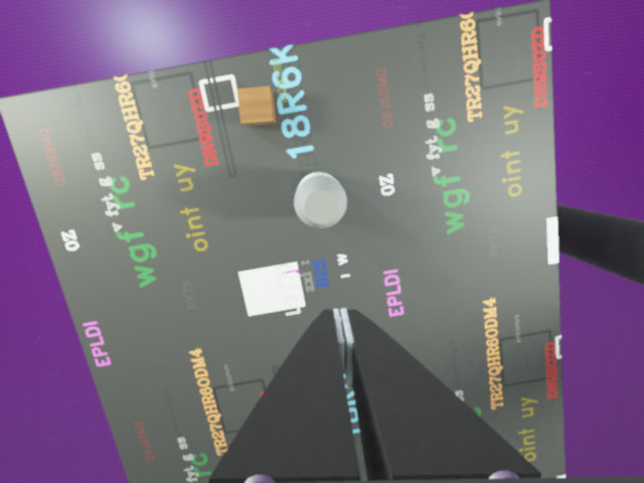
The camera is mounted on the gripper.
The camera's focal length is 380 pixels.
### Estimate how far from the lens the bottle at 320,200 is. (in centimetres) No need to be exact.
33 centimetres.

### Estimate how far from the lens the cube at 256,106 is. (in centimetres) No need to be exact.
38 centimetres.

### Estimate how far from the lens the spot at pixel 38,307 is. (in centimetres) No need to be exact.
131 centimetres.

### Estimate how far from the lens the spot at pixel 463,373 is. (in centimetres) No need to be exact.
49 centimetres.

